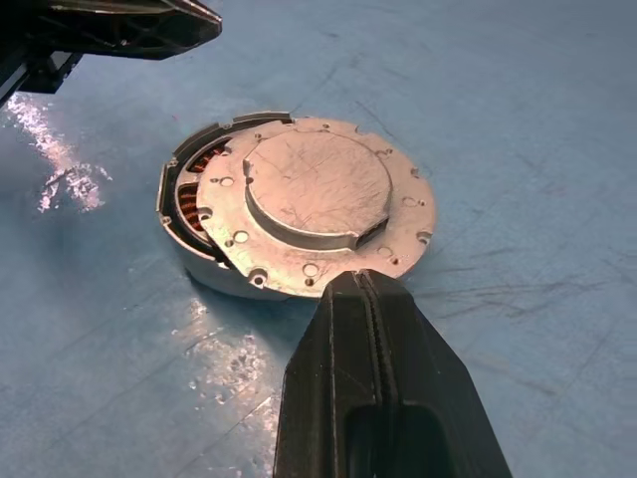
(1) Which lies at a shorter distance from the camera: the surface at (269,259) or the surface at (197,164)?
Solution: The surface at (269,259), by the look of it.
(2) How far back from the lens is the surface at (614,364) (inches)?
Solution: It's about 6.3 inches away.
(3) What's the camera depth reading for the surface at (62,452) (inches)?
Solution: The camera is 5.5 inches from the surface at (62,452).
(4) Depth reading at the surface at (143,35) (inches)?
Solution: Estimated at 6.2 inches.
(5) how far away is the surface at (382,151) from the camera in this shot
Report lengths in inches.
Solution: It's about 6.7 inches away.
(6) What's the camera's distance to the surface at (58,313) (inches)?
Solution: I'd say 6.8 inches.
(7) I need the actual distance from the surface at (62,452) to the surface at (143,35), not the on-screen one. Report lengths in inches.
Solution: 6.3 inches or so.
